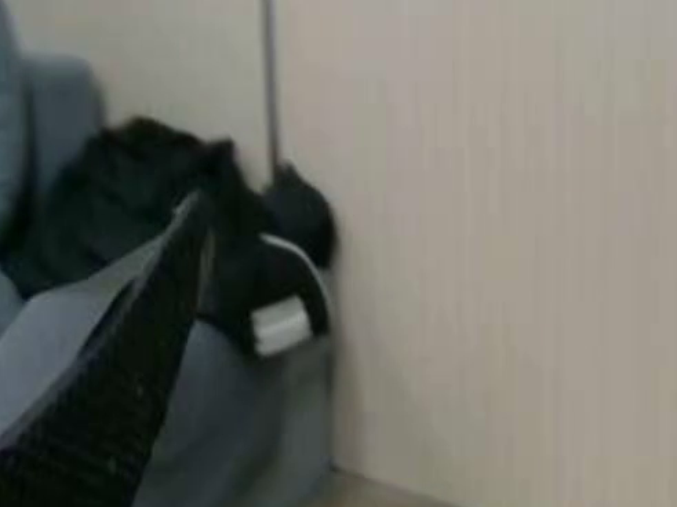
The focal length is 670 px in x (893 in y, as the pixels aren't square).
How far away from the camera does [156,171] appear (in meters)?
1.159

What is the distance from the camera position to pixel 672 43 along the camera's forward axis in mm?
764

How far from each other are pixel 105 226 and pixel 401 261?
44.9 centimetres

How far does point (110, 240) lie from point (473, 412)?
22.54 inches

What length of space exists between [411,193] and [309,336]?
0.717 feet

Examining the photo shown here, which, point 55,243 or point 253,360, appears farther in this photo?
point 55,243

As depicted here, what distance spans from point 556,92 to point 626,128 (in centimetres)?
9.9

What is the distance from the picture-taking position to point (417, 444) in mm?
1077

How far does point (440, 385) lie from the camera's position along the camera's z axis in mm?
1034

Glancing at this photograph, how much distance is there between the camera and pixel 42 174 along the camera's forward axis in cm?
133.9

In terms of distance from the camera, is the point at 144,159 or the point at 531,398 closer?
the point at 531,398

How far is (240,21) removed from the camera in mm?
1174

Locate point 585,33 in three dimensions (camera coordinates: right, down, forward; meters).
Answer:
(0.314, -0.210, 0.828)

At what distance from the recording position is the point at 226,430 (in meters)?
0.916

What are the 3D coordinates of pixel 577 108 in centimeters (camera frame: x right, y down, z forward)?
(30.9, -14.2, 84.7)

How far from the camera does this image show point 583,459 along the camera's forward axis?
904 mm

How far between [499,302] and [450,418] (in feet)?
0.551

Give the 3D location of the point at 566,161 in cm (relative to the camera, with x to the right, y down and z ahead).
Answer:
(30.0, -9.1, 86.6)

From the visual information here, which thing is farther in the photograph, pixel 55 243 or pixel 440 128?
pixel 55 243

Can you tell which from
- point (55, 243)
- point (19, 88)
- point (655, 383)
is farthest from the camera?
point (19, 88)

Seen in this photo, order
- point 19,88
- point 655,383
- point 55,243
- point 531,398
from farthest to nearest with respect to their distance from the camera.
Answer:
point 19,88 > point 55,243 > point 531,398 > point 655,383

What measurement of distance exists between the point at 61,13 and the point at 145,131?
0.355 metres

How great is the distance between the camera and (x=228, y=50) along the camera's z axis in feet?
3.930
